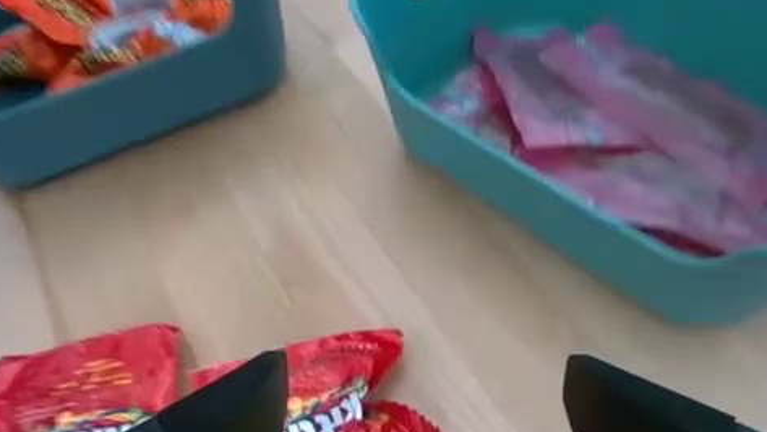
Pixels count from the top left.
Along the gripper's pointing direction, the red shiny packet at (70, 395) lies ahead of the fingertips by 0.085 m.
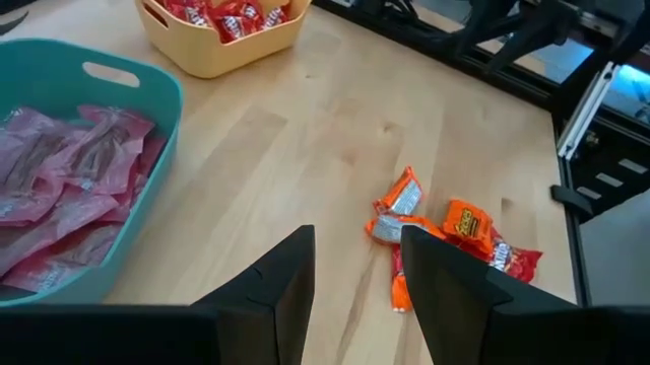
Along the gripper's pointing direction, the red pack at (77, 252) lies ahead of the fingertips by 0.114 m.
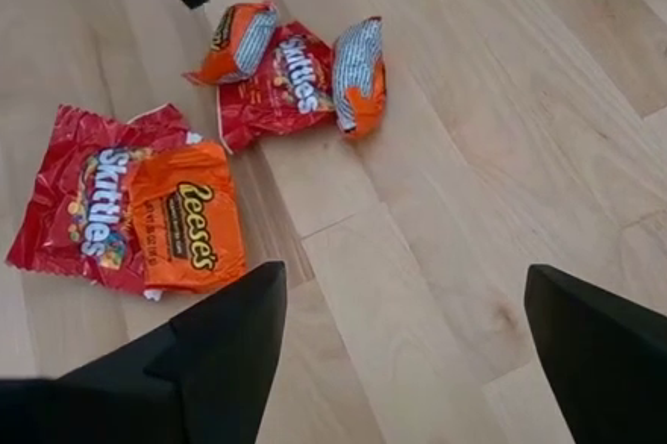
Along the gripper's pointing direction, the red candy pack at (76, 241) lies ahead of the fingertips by 0.112 m.
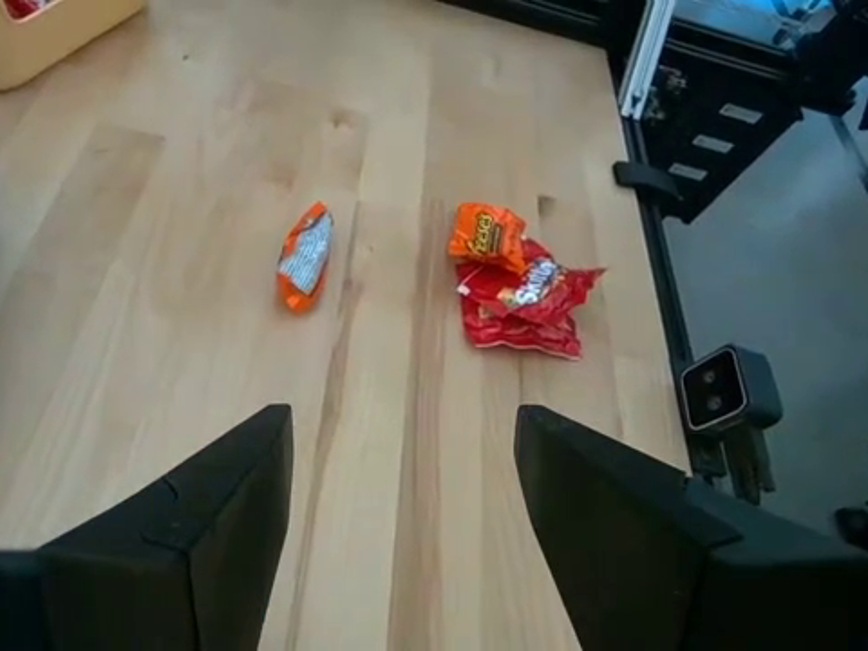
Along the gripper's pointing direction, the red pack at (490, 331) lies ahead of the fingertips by 0.259 m.
